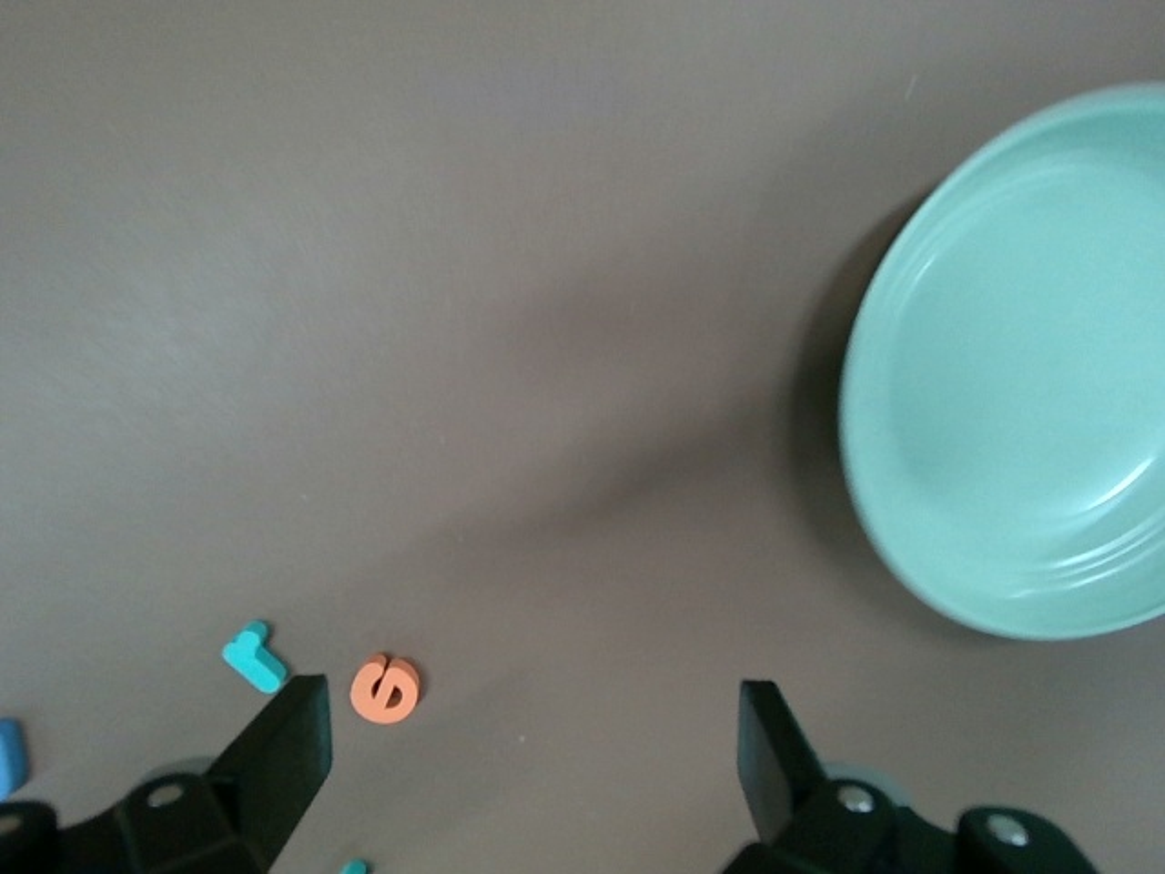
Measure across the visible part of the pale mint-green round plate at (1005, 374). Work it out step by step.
True size ≈ 18.4 cm
Opposite edges: (1002, 135), (1002, 634)
Size in pixels = 634 - 135 = 499 px
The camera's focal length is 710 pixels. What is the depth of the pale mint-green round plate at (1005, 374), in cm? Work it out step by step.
Depth = focal length * true size / size in pixels = 710 * 18.4 / 499 = 26.2 cm
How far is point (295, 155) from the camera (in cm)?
23.7
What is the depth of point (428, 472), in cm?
26.4
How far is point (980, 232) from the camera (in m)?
0.259
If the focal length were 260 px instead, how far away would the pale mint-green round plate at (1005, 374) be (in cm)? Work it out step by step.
Depth = focal length * true size / size in pixels = 260 * 18.4 / 499 = 9.6 cm
